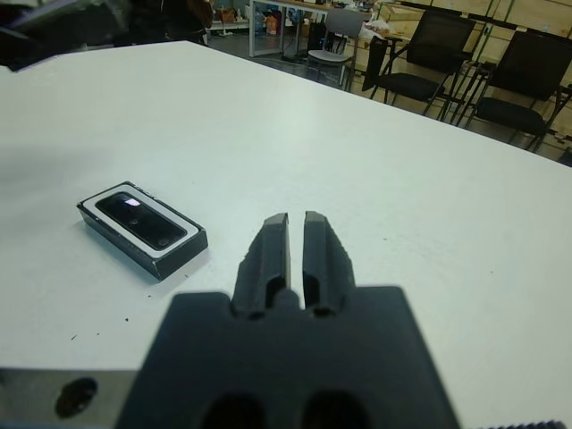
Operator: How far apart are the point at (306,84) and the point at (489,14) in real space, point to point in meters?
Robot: 2.649 m
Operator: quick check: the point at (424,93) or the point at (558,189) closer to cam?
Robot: the point at (558,189)
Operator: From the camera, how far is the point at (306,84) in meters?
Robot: 0.629 m
